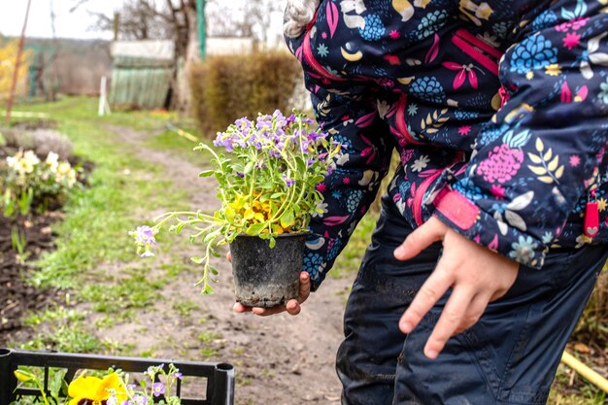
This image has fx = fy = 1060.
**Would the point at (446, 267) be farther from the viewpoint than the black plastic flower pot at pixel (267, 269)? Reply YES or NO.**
NO

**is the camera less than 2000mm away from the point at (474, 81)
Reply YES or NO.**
YES

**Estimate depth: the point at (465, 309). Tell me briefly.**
It's roughly 960mm from the lens.

